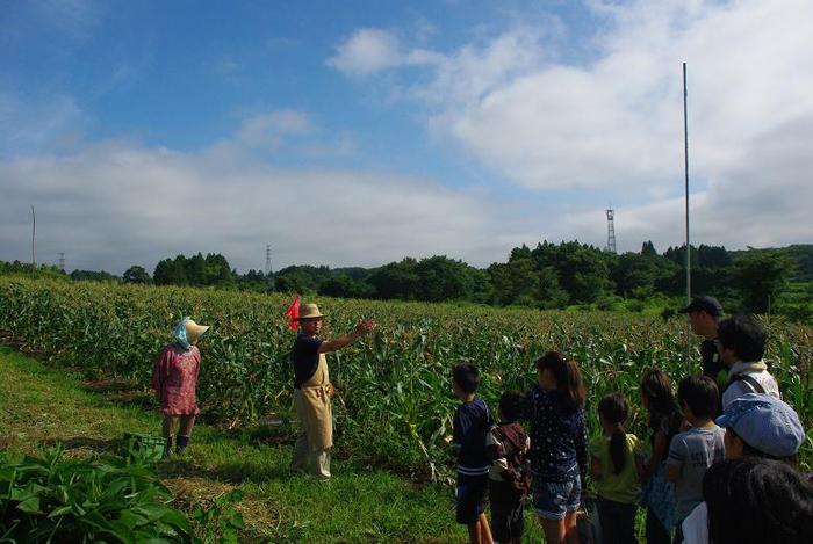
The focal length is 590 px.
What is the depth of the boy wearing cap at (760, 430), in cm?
245.9
